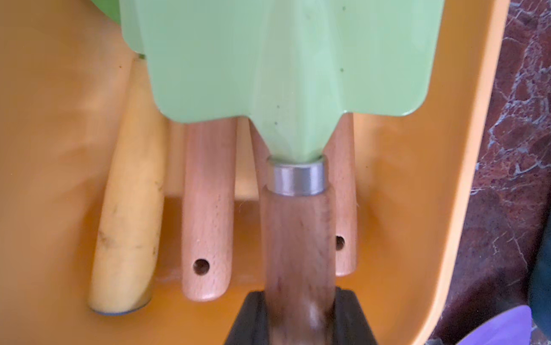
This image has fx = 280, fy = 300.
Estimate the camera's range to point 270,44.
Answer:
Somewhere near 6.7 cm.
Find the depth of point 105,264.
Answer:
It's 12.7 cm away.
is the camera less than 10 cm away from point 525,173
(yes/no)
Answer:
no
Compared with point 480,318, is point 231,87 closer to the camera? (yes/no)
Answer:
yes
